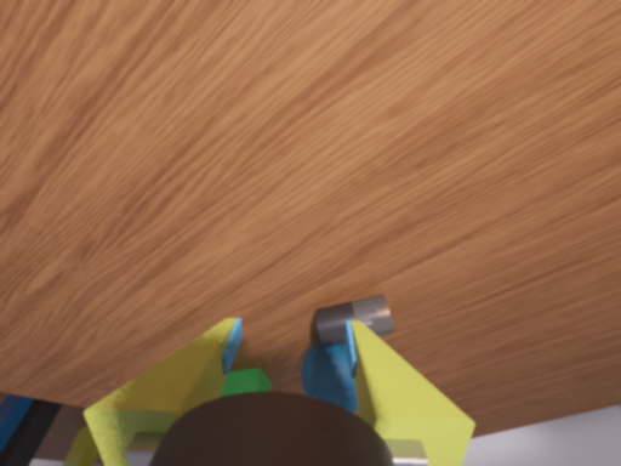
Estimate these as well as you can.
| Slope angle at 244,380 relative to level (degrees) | 90° |
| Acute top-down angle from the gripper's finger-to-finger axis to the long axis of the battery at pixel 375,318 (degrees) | 16° |
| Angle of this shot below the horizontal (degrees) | 49° |
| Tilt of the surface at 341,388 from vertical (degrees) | 41° |
